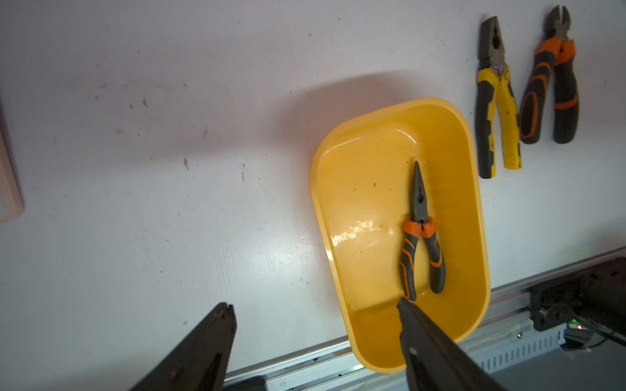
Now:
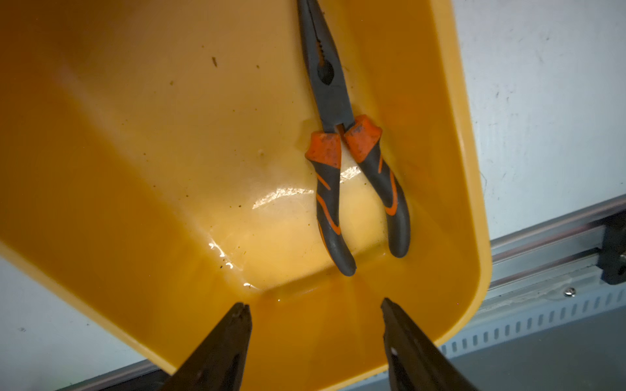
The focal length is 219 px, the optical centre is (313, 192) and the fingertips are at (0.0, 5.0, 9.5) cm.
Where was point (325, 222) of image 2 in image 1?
[406, 265]
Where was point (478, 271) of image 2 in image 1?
[483, 302]
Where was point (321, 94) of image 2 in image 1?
[417, 206]
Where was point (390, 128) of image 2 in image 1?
[441, 225]
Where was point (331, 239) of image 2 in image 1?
[410, 275]
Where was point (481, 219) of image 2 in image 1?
[487, 273]
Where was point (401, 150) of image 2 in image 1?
[445, 235]
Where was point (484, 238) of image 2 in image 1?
[488, 284]
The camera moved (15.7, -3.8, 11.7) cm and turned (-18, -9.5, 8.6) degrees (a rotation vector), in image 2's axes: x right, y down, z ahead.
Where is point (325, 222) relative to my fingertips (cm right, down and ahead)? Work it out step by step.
Match in image 1: (406, 265)
Lens distortion: small
Without the rotation = (406, 265) rotated by (18, 9.5, -8.6) degrees = (453, 179)
Shift in x = 453 - 325 = 128 px
Pixels from centre = 453 - 313 = 140 px
Depth = (focal length × move right - pixels from centre × move ahead) / shift = (219 × 15.7 - 140 × 11.7) / 128 = (3438.3 - 1638) / 128 = 1800.3 / 128 = 14.1 cm
Right of the camera = (x - centre x) × depth / focal length = (325 - 313) × 14.1 / 219 = 0.8 cm
Down from the camera = (y - centre y) × depth / focal length = (222 - 192) × 14.1 / 219 = 1.9 cm
Offset = (right, down, depth) - fingertips = (0.8, 1.9, 14.1) - (0.0, 5.0, 9.5) = (0.8, -3.1, 4.6) cm
Between the fingers? no
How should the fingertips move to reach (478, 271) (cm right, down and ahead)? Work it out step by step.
Match in image 1: (483, 302)
Lens distortion: small, but non-square pixels can throw off triangulation
Estimated depth ≈ 10.1 cm
Right of the camera ≈ 7.6 cm
Down from the camera ≈ 3.4 cm
Offset = (right, down, depth) - fingertips = (7.6, 3.4, 10.1) - (0.0, 5.0, 9.5) = (7.6, -1.6, 0.6) cm
Between the fingers? no
